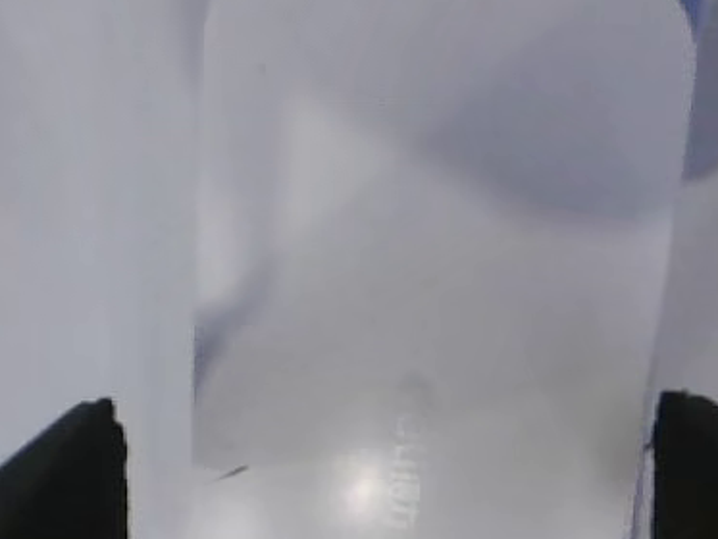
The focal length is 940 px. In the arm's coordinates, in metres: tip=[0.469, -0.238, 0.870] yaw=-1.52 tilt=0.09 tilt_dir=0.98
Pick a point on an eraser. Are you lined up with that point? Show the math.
Eraser: at (439, 218)
Going straight down, the gripper lands at: (387, 422)
Gap right in the image ≈ 0.006 m
Gap up in the image ≈ 0.029 m
Image right, in the arm's axes = (cos(yaw), sin(yaw)) = (cos(-1.52), sin(-1.52)) = (0.051, -0.999)
Image up, in the arm's axes = (-sin(yaw), cos(yaw)) = (0.999, 0.051)
Move = gap right * image right + gap up * image up = 0.006 * (0.051, -0.999) + 0.029 * (0.999, 0.051) = (0.029, -0.005) m
Goal = tip + move = (0.469, -0.238) + (0.029, -0.005) = (0.498, -0.243) m
Distance to move = sqrt(0.029^2 + (-0.005)^2) = 0.029 m
Lined up (within 0.02 m)? 0.029 >= 0.02, so no
